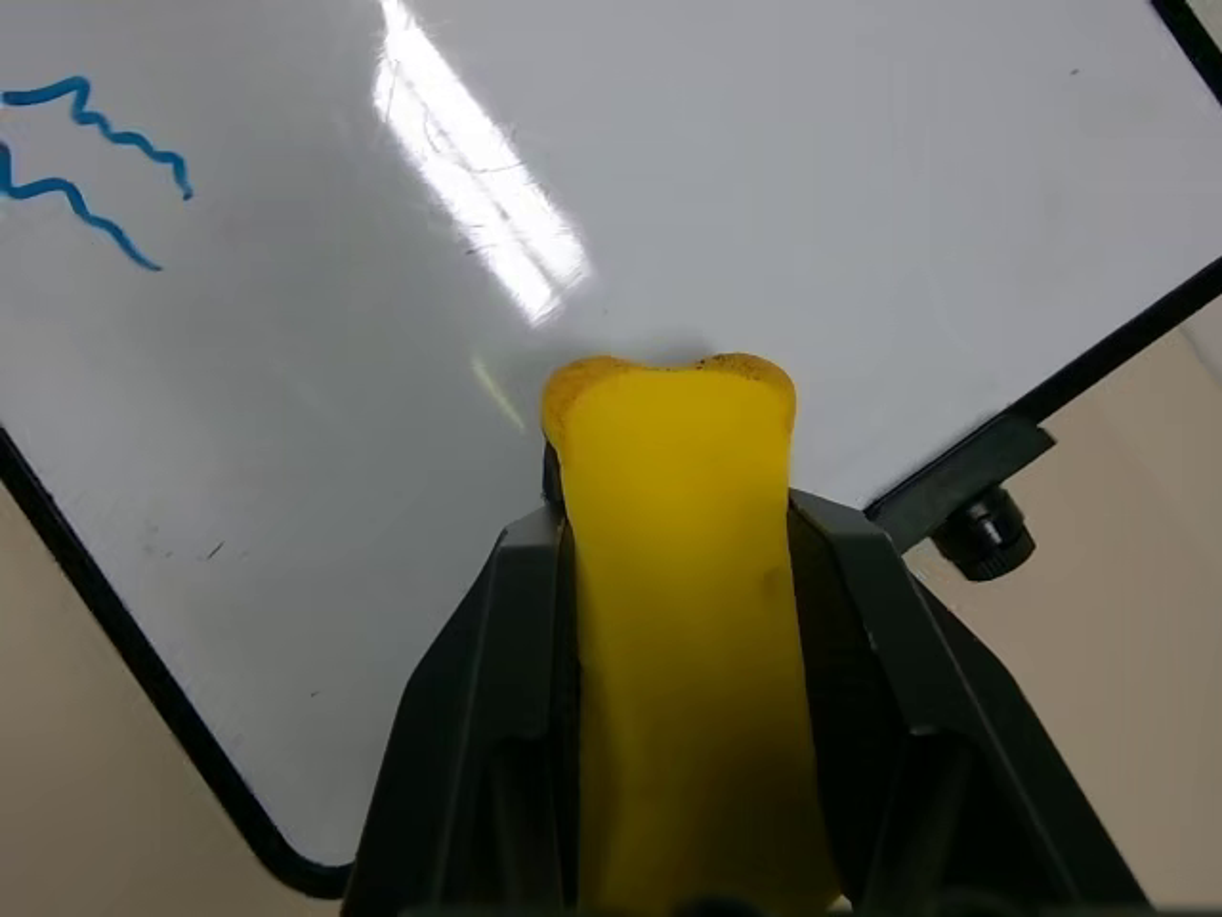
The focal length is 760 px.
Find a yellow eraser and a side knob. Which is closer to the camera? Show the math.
Yellow eraser: at (678, 574), depth ≈ 8.5 cm
Side knob: at (988, 530), depth ≈ 11.5 cm
Depths: 8.5 < 11.5
Answer: yellow eraser
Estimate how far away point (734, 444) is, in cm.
9.2
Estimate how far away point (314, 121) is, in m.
0.111
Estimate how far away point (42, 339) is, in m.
0.106
